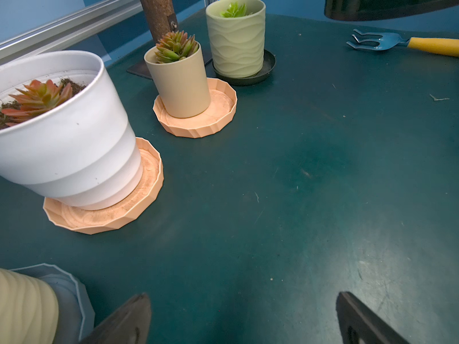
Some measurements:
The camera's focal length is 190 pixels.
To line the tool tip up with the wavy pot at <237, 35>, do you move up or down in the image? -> Up
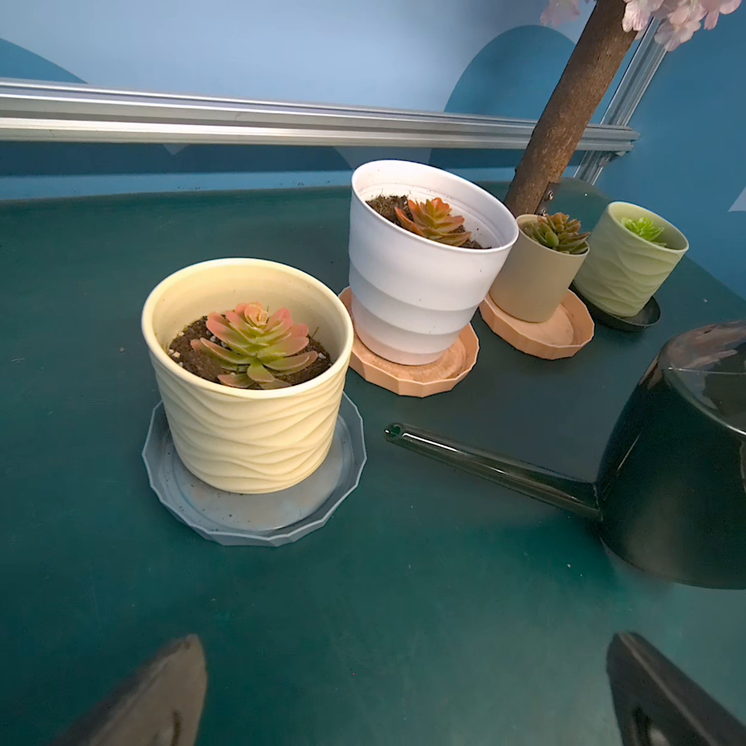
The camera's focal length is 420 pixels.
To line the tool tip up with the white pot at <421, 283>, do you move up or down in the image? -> Up
